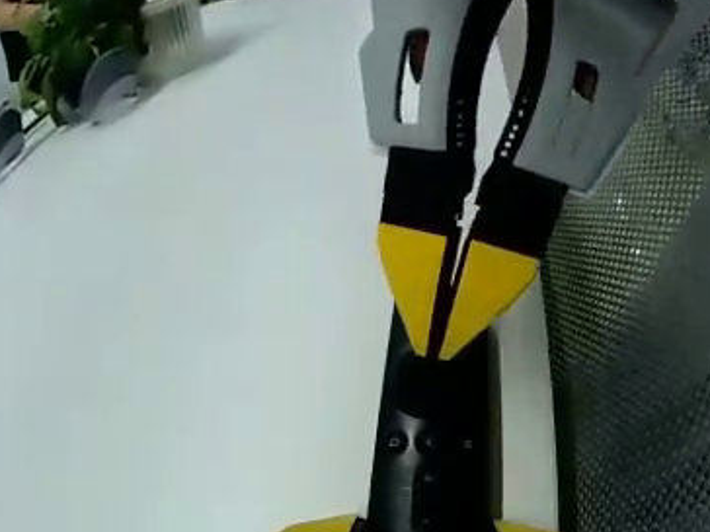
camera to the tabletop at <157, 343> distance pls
About 18.3 centimeters
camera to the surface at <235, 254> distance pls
About 21.8 centimeters
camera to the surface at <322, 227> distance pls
About 22.3 centimeters
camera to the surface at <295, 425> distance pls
About 14.6 centimeters
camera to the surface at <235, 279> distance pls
About 20.5 centimeters
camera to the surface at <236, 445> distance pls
About 14.3 centimeters
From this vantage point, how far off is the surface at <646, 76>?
About 7.8 centimeters
